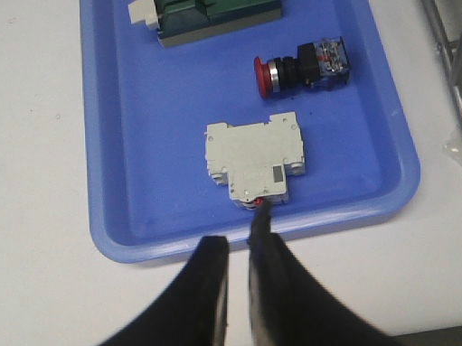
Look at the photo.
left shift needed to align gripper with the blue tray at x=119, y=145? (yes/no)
Yes.

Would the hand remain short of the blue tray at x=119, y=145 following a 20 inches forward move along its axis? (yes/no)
No.

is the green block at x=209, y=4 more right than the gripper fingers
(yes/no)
No.

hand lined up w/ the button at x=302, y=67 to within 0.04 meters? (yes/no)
No.

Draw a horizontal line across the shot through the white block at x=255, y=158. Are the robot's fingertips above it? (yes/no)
No.

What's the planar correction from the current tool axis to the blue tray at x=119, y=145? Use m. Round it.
Left by 0.10 meters, down by 0.05 meters.

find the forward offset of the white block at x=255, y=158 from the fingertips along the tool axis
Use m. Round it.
0.22 meters.

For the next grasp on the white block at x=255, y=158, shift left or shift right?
Right.

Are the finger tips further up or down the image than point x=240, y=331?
Up.

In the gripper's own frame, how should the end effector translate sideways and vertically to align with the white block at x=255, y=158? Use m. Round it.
Right by 0.02 meters, down by 0.04 meters.

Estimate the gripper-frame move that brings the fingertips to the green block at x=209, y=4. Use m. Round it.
Left by 0.02 meters, up by 0.06 meters, forward by 0.32 meters.

